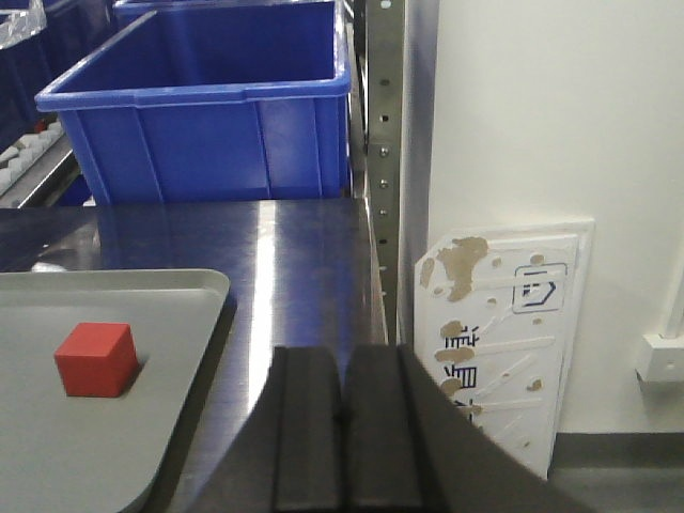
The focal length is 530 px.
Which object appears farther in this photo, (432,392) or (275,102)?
(275,102)

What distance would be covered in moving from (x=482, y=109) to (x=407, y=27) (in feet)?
0.62

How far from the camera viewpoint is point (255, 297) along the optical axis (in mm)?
447

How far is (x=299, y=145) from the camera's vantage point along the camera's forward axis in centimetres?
61.4

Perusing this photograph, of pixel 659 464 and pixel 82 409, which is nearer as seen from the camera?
pixel 82 409

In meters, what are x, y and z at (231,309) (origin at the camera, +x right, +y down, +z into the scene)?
(-0.090, 0.057, 0.434)

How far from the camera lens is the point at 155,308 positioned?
43.2 cm

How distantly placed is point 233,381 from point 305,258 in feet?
0.56

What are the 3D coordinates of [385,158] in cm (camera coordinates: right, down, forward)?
(6.2, -11.5, 74.9)

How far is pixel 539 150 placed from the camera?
0.83 metres

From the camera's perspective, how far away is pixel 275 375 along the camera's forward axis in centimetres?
10.1

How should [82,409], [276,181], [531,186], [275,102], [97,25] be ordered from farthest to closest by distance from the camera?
[97,25], [531,186], [276,181], [275,102], [82,409]

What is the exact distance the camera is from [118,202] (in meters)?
0.65

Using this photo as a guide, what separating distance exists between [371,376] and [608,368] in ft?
3.51

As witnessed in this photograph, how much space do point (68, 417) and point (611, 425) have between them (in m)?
1.07

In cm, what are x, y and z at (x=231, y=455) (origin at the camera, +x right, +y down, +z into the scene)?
(-1.7, 3.3, 8.0)

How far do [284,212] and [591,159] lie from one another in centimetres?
51.8

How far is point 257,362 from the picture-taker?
375 millimetres

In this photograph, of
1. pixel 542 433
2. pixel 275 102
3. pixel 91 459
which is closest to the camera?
pixel 91 459

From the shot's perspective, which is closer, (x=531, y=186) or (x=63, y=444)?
(x=63, y=444)

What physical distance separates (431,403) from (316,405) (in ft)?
0.06

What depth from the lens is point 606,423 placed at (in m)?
1.08

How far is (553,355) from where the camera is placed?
98.1 centimetres
